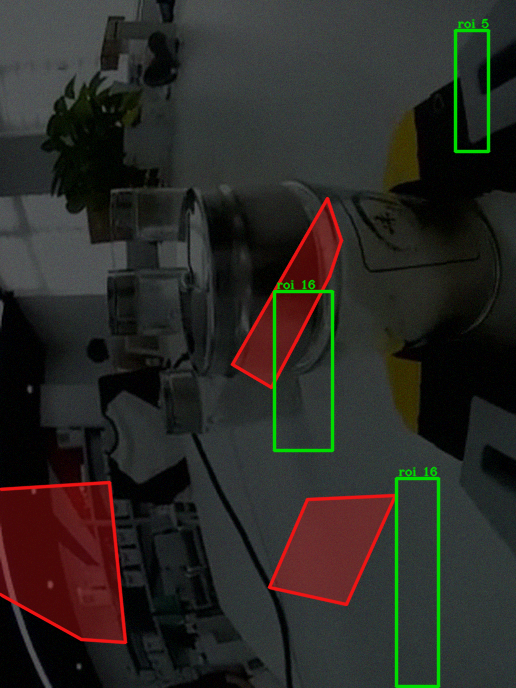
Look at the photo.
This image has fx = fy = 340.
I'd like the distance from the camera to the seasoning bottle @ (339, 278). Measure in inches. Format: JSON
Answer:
{"result_in": 2.7}
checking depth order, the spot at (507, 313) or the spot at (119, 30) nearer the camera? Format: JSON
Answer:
{"result": "spot at (507, 313)"}
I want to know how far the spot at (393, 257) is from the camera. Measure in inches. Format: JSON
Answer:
{"result_in": 2.8}
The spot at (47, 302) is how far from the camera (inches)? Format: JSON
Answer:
{"result_in": 149.6}
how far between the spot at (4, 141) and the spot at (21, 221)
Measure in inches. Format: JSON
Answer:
{"result_in": 37.8}
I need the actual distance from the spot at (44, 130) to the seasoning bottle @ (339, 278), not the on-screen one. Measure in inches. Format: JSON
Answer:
{"result_in": 110.5}
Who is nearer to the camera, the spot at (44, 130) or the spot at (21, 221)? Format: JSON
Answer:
{"result": "spot at (44, 130)"}
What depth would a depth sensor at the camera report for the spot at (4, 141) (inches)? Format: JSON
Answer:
{"result_in": 67.9}
